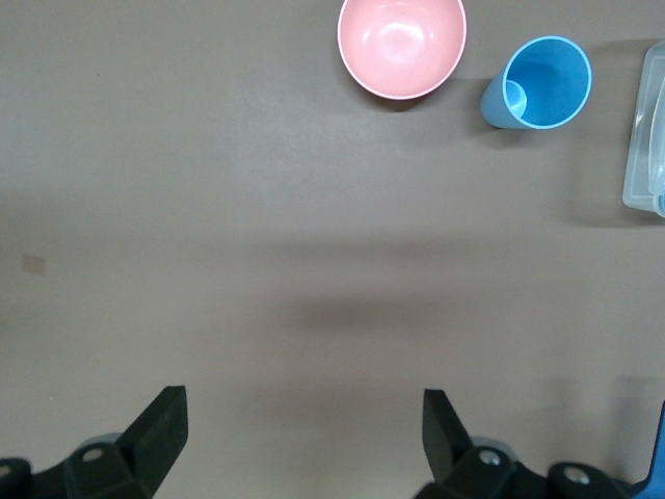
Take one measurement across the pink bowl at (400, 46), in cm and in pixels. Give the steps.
Physical size ≈ 13.1 cm
Edges: (340, 49), (462, 49)
Apparent size = 462 - 340 = 122 px
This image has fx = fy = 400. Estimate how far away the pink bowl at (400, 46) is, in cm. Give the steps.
Depth = focal length * physical size / apparent size = 400 * 13.1 / 122 = 43.0 cm
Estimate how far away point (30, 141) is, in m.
0.50
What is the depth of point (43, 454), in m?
0.58
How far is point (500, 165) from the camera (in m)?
0.50
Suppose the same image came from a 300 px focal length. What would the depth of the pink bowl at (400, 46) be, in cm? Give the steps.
Depth = focal length * physical size / apparent size = 300 * 13.1 / 122 = 32.2 cm
